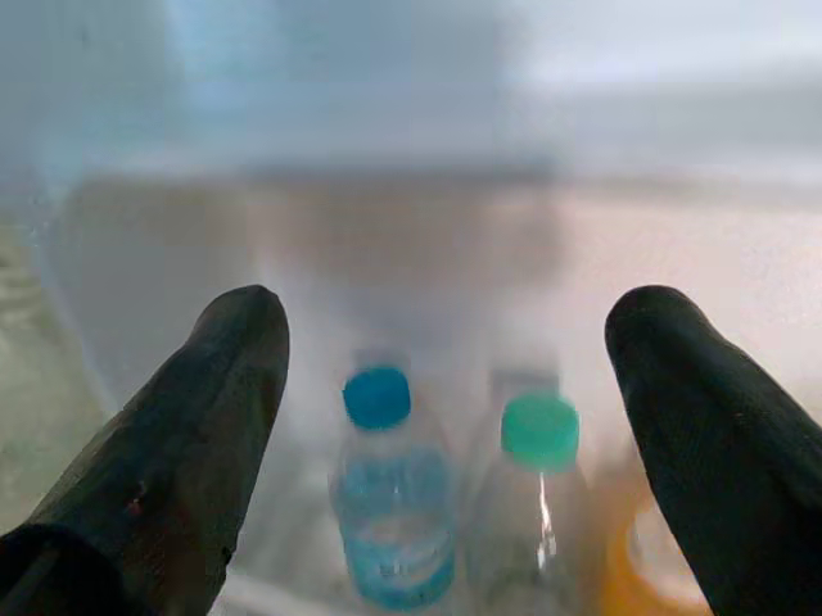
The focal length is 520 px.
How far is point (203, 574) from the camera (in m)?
0.065
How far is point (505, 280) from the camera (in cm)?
20.1
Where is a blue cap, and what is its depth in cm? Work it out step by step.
Location: (375, 394)
Edges: (347, 406), (409, 390)
Size in the image = √((409 - 347)² + (406 - 390)²) = 64 px
True size ≈ 2.7 cm
Distance = focal length · true size / size in the image = 520 · 2.7 / 64 = 21.9 cm
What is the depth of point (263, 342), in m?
0.084
